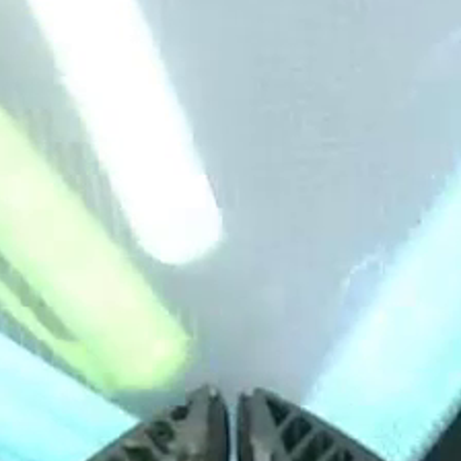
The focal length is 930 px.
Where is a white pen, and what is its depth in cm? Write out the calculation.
Pixel: (81, 42)
Edges: (48, 46), (141, 7)
Apparent span = √((141 - 48)² + (46 - 7)²) = 101 px
Real span ≈ 1.5 cm
Depth = focal length · real span / apparent span = 930 · 1.5 / 101 = 13.8 cm
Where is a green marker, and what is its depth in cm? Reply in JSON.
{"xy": [40, 245], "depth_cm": 13.5}
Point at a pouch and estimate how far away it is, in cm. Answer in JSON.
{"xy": [379, 60], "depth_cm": 15.8}
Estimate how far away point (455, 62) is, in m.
0.163
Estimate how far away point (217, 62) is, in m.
0.147
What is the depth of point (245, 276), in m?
0.147
